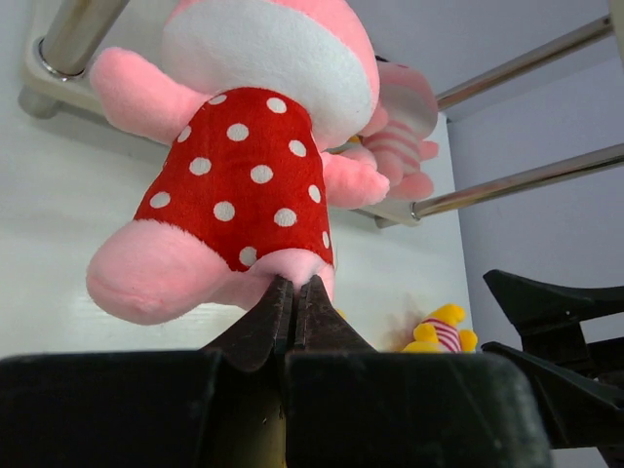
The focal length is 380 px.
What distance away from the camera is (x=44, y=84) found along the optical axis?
24.0cm

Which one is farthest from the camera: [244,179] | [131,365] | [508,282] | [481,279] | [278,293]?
[481,279]

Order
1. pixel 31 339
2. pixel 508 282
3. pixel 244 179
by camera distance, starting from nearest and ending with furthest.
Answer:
pixel 244 179 < pixel 31 339 < pixel 508 282

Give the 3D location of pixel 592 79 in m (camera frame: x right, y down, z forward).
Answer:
(0.565, -0.326, 0.768)

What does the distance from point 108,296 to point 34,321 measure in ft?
0.646

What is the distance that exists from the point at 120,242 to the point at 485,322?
2.780ft

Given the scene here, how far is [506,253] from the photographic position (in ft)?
2.712

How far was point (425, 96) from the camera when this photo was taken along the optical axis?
0.460m

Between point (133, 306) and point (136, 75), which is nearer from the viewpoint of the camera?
point (133, 306)

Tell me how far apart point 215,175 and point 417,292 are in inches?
22.34

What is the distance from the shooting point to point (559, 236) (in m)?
0.763

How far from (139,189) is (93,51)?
12.7cm

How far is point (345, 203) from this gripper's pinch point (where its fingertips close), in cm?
5.6

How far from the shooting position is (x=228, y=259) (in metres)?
0.136

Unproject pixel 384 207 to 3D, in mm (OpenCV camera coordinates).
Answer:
(93, -43, 508)

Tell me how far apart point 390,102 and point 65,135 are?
0.330 metres

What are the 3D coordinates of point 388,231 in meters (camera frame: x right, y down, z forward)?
(0.121, -0.013, 0.627)

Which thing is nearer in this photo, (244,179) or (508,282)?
(244,179)

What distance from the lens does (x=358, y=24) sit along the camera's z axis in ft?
0.562

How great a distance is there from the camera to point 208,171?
0.474ft

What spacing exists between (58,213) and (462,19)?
0.697 metres

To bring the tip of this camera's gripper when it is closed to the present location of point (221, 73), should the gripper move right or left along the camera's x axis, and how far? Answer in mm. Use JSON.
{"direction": "left", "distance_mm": 32}

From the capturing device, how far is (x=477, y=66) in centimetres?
78.4

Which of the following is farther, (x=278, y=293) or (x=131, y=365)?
(x=278, y=293)

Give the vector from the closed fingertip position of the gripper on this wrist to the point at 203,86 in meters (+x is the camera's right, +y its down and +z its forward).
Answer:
(-0.041, -0.081, 0.011)

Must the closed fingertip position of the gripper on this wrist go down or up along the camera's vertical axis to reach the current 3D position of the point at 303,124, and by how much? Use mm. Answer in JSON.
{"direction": "up", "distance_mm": 65}

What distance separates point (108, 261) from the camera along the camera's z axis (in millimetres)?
119
